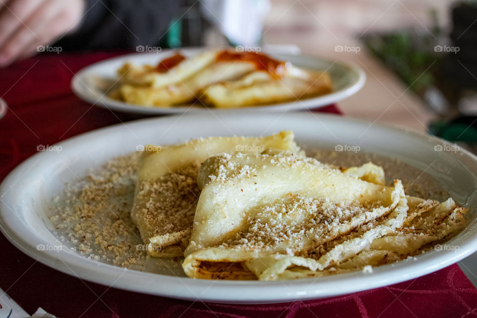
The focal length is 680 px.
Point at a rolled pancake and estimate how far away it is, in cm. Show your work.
Pixel: (185, 85)
Endpoints: (126, 102), (254, 66)
Size in the image = √((254 - 126)² + (102 - 66)²) = 133 px
Actual size ≈ 12.1 cm
Distance from the camera = focal length · actual size / size in the image = 680 · 12.1 / 133 = 61.9 cm
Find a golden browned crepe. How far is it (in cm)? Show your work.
Pixel: (305, 218)
Endpoints: (194, 218), (462, 218)
Size in the image = 462 - 194 = 268 px
Actual size ≈ 15.8 cm
Distance from the camera = focal length · actual size / size in the image = 680 · 15.8 / 268 = 40.1 cm
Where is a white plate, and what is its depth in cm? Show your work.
Pixel: (107, 76)
Endpoints: (71, 84), (365, 80)
Size in the image = √((365 - 71)² + (84 - 80)²) = 294 px
Actual size ≈ 28.0 cm
Distance from the camera = focal length · actual size / size in the image = 680 · 28.0 / 294 = 64.8 cm
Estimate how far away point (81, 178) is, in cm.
47.0
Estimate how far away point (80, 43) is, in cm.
86.0
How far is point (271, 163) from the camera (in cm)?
42.1
